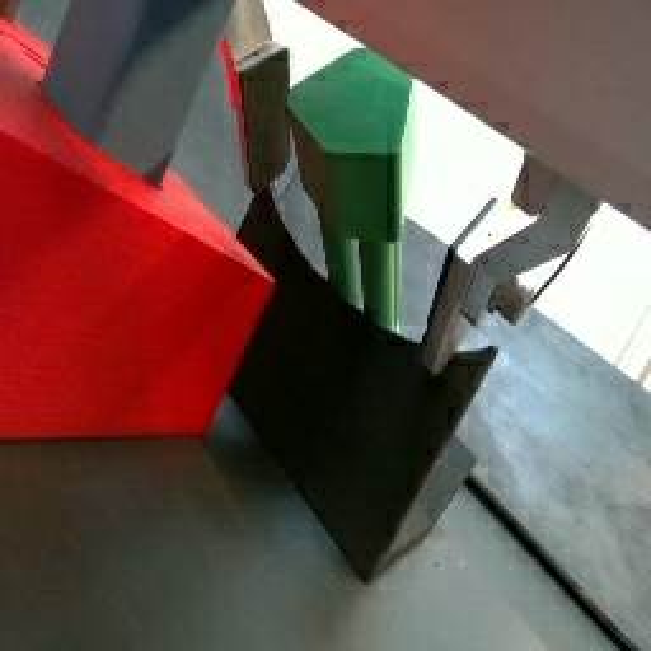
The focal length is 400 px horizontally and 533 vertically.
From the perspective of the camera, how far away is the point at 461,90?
0.073 metres

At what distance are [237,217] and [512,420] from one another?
0.338 metres

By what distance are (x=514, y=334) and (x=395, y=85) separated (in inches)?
13.97

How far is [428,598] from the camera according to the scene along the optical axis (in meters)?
0.156

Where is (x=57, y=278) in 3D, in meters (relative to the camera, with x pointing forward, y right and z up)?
(0.081, -0.054, 0.008)

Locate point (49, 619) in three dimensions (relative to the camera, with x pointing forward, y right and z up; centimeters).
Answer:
(6.8, -4.6, -3.8)

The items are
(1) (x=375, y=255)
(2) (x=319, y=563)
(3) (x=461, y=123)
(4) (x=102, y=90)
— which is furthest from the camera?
(3) (x=461, y=123)

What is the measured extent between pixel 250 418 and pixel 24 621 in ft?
0.361

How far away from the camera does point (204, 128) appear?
44.2 cm

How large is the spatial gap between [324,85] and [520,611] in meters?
0.215

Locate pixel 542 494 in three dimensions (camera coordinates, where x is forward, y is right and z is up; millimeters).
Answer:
(324, 185, -103)

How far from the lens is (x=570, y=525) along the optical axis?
12.25 inches

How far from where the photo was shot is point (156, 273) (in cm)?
9.8

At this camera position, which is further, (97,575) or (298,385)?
(298,385)

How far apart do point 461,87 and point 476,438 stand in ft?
1.050

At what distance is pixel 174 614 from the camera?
0.084 metres

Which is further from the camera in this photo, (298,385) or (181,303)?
(298,385)

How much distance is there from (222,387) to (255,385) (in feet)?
0.129

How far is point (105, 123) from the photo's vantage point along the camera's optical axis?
0.102 m

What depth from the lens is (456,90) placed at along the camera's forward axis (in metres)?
0.073

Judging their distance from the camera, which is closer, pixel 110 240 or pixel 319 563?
pixel 110 240

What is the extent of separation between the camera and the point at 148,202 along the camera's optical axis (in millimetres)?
98

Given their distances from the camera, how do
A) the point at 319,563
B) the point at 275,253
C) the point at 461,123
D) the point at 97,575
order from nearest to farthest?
1. the point at 97,575
2. the point at 319,563
3. the point at 275,253
4. the point at 461,123
